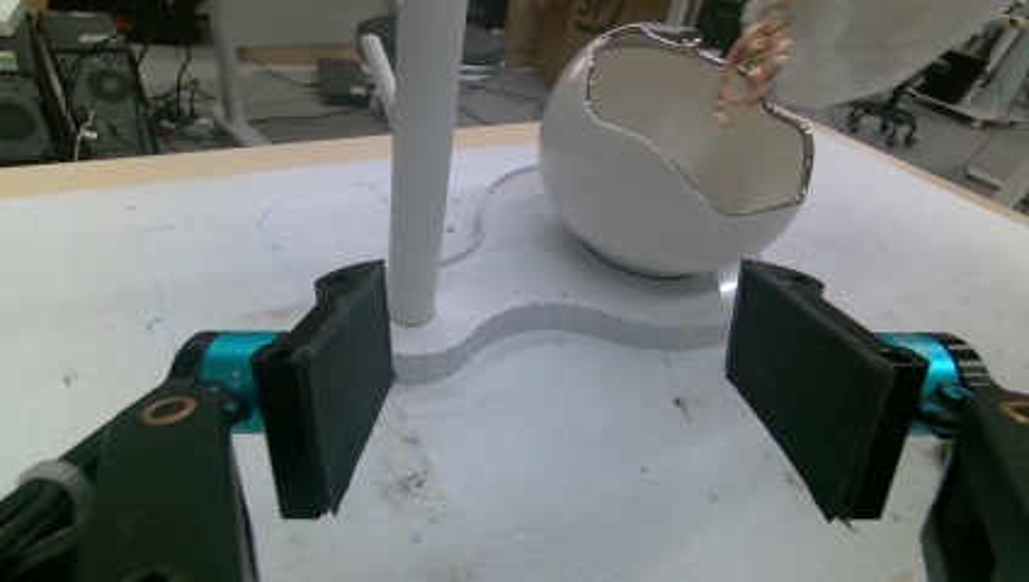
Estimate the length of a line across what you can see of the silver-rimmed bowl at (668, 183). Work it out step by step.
True size ≈ 12.6 cm
Opposite edges: (564, 72), (767, 246)
Apparent size = √((767 - 564)² + (246 - 72)²) = 267 px
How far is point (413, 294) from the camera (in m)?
0.21
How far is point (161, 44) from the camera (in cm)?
210.7
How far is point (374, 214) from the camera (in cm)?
30.0
